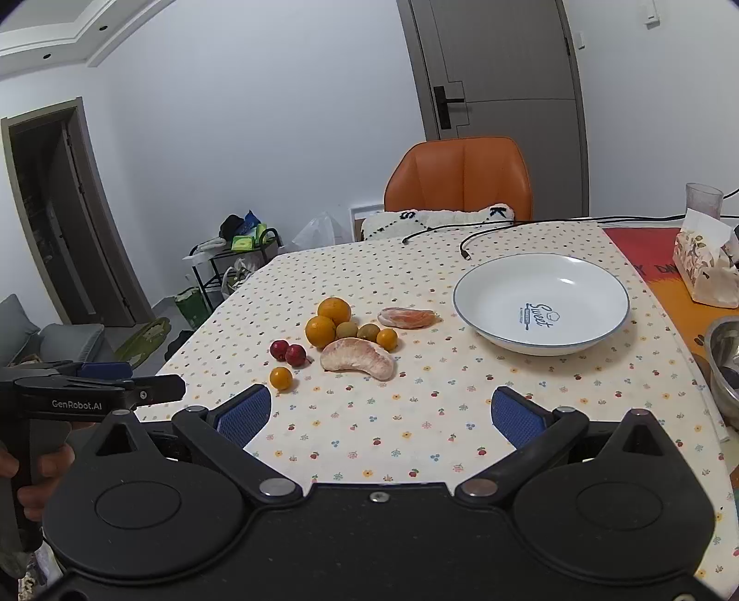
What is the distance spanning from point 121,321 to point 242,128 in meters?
2.156

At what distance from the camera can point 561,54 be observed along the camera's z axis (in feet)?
4.142

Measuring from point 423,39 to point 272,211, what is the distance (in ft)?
4.496

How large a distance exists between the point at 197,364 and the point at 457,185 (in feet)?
2.961

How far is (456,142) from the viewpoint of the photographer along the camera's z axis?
101.8cm

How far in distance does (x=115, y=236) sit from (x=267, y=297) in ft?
8.341

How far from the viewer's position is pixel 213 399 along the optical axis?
37.2 cm

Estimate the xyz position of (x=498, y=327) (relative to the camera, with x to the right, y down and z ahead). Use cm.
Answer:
(13.5, 2.5, 37.9)

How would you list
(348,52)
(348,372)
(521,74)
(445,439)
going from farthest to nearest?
(348,52) > (521,74) > (348,372) > (445,439)

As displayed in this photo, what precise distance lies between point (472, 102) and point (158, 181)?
219.4cm

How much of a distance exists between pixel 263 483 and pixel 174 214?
8.888 ft

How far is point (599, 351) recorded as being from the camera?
309 millimetres

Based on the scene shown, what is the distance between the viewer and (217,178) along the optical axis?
1.991 metres

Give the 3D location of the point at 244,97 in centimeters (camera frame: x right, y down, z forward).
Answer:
(-81.6, -125.0, 169.0)

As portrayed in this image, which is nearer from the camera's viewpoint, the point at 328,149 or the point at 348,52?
the point at 348,52

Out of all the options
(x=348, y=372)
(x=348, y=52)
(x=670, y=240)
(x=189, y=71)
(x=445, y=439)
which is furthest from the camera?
(x=189, y=71)

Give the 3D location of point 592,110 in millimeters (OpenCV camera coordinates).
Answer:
(1070, -979, 1285)

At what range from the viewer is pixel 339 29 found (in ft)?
4.650

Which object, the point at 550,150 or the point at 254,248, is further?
the point at 254,248

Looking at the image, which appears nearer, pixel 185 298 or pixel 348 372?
pixel 348 372

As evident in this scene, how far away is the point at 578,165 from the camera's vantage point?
5.137 ft

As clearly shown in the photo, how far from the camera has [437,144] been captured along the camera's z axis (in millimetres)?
1044

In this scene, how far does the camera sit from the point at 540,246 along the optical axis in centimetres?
55.2
